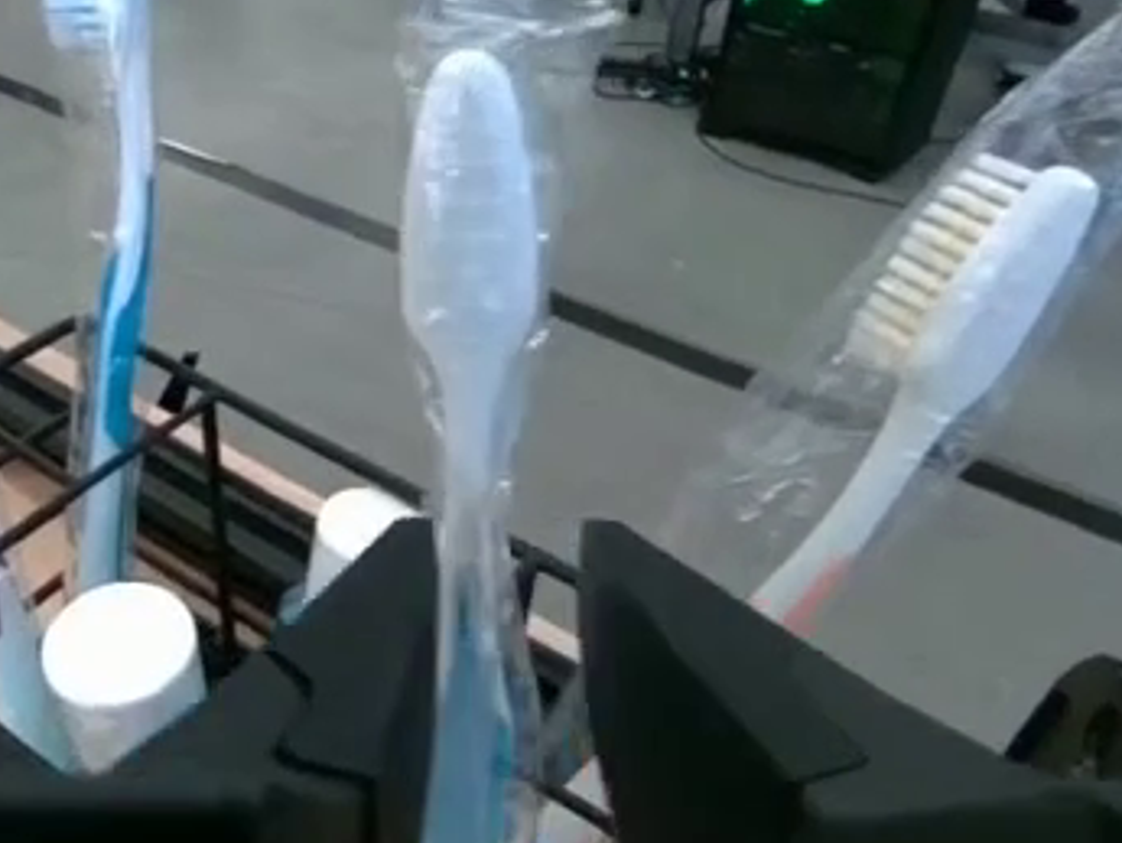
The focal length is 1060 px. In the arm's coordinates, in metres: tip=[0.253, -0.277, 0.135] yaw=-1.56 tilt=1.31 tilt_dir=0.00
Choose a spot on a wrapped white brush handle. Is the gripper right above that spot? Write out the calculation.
Wrapped white brush handle: at (466, 411)
Where the gripper would land: (500, 619)
Error right in the image ≈ -0.005 m
Error up in the image ≈ 0.013 m
Image right, in the arm's axes = (cos(yaw), sin(yaw)) = (cos(-1.56), sin(-1.56)) = (0.011, -1.000)
Image up, in the arm's axes = (-sin(yaw), cos(yaw)) = (1.000, 0.011)
Move = error right × image right + error up × image up = -0.005 × (0.011, -1.000) + 0.013 × (1.000, 0.011) = (0.013, 0.005) m
New position = tip + move = (0.253, -0.277) + (0.013, 0.005) = (0.266, -0.272) m
Distance to move = √(0.013² + 0.005²) = 0.014 m
Lined up (within 0.02 m)? 0.014 < 0.02, so yes
